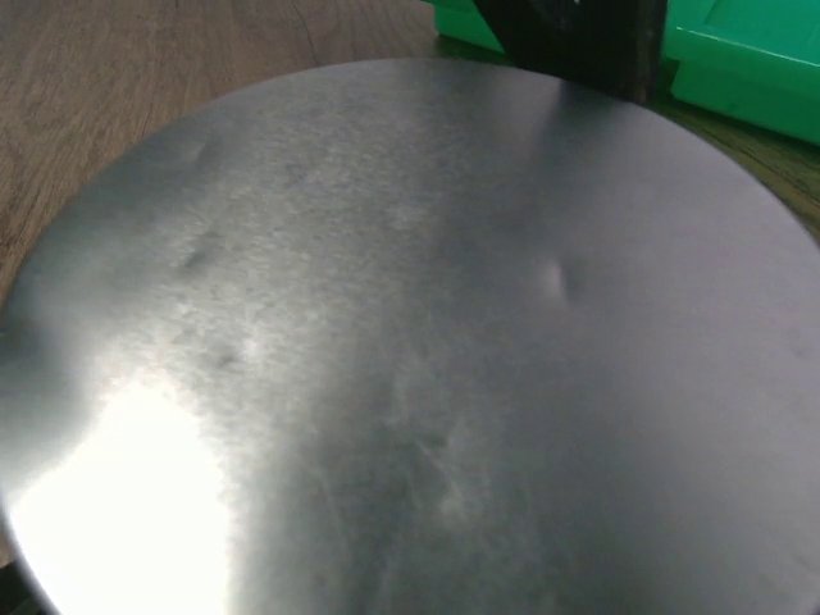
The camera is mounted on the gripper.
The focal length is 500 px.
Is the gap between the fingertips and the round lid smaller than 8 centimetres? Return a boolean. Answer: True
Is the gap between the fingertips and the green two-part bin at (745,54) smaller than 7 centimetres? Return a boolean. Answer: False
